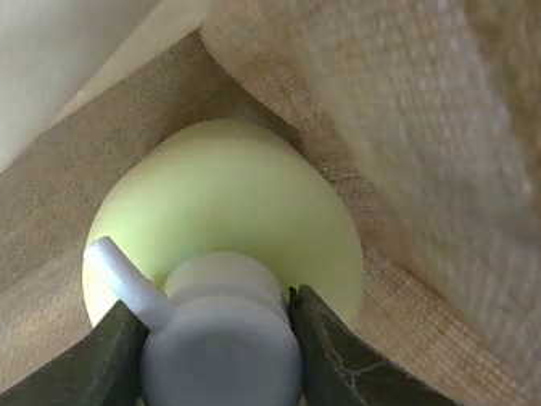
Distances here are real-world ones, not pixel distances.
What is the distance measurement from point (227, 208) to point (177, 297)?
0.04 meters

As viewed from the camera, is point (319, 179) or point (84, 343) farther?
point (319, 179)

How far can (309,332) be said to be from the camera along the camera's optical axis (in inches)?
4.48

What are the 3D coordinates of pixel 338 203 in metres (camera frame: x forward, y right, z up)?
(0.168, 0.018, 0.000)

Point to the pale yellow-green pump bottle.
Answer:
(227,207)

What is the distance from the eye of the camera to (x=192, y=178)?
6.07 inches

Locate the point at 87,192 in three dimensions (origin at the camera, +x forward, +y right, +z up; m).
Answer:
(0.257, -0.076, 0.004)

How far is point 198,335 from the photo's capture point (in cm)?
11.2

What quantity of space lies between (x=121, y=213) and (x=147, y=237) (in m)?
0.01

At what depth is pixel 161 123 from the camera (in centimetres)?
25.4

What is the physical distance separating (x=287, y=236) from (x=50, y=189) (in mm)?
137

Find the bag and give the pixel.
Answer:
[488, 87]

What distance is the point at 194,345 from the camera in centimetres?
11.2

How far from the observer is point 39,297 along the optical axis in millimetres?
262

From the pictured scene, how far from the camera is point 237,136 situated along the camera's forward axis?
0.17m

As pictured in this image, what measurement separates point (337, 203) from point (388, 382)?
0.269 ft

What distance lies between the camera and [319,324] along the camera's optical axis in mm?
116

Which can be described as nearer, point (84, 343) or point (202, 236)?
point (84, 343)
